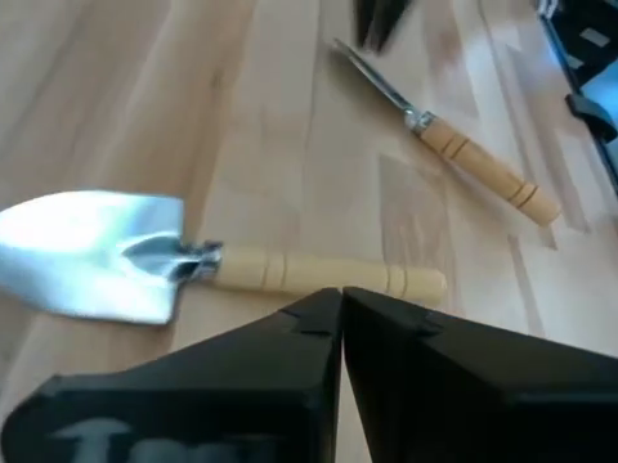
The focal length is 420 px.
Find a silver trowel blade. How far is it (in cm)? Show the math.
Location: (45, 248)
Endpoints: (63, 314), (75, 191)
Apparent size = sqrt((75 - 63)**2 + (314 - 191)**2) = 124 px
Physical size ~ 4.4 cm
Depth = focal length * physical size / apparent size = 420 * 4.4 / 124 = 14.9 cm
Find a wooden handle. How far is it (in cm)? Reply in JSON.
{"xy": [256, 269], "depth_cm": 15.8}
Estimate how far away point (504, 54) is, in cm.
38.4
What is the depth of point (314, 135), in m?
0.224
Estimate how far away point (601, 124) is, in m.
0.384
